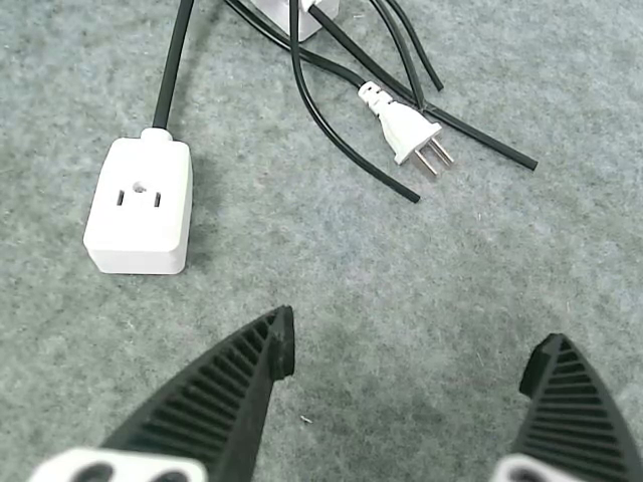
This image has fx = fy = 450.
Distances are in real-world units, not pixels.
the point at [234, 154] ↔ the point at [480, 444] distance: 15 cm
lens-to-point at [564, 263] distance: 20 cm
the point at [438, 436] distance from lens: 16 cm
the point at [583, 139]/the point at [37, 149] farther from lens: The point at [583, 139]
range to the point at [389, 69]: 23 cm
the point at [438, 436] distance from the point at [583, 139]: 17 cm
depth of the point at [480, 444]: 16 cm
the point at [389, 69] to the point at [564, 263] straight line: 12 cm
